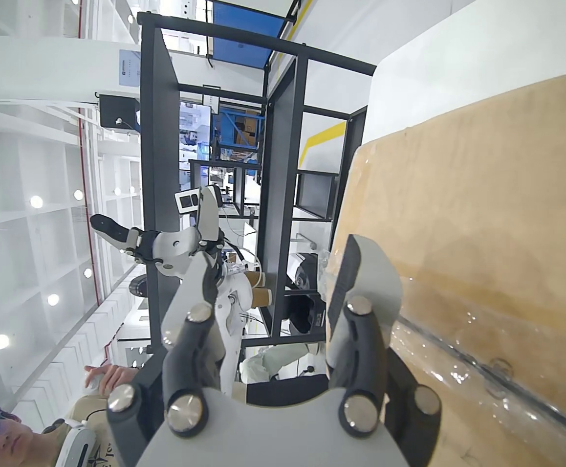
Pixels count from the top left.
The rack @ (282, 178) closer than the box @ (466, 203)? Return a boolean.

False

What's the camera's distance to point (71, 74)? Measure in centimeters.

251.3cm

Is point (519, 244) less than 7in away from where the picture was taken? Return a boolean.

True

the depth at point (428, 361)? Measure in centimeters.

11.6cm

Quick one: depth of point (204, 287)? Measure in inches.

3.7in

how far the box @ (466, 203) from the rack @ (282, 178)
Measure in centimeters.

54.3cm

